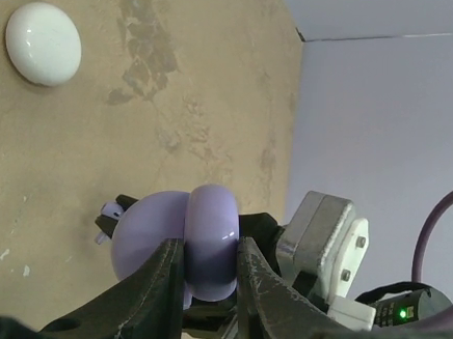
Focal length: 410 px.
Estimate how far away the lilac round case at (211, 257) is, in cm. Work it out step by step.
True size: about 4.4 cm
Edges: (211, 185), (211, 301)
Apparent size = 301 - 185 = 116 px
Depth = focal length * true size / apparent size = 410 * 4.4 / 116 = 15.6 cm
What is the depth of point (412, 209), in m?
0.78
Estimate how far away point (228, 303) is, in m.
0.21
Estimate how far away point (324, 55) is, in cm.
91.1
